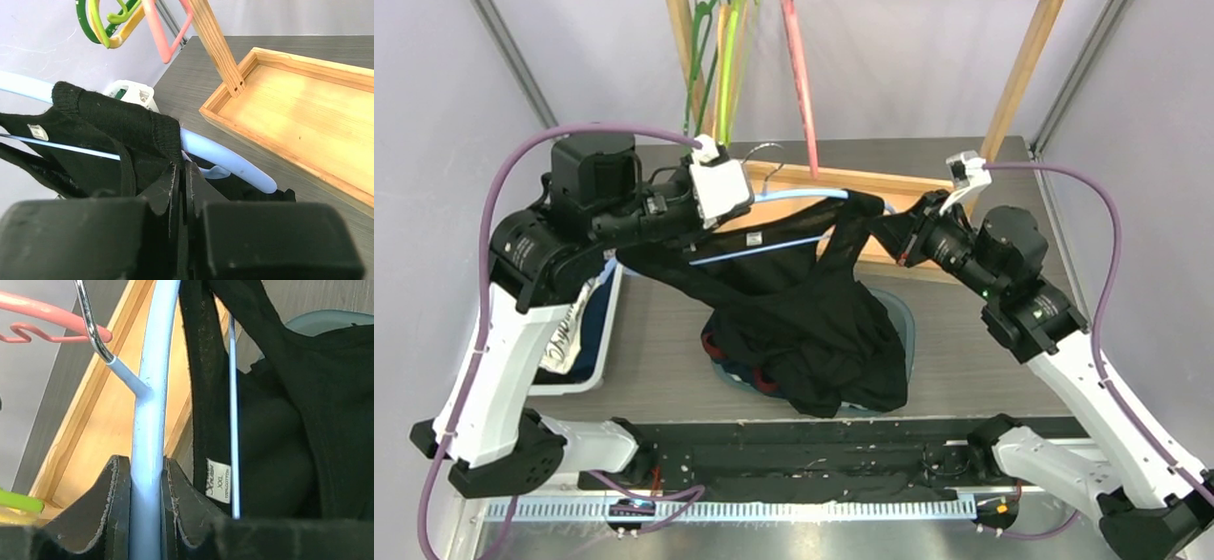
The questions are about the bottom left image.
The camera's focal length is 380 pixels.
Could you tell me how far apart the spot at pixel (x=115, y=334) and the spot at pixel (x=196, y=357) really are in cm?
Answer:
54.3 cm
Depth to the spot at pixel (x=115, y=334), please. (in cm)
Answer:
71.3 cm
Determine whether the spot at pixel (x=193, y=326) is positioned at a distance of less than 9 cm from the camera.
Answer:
No
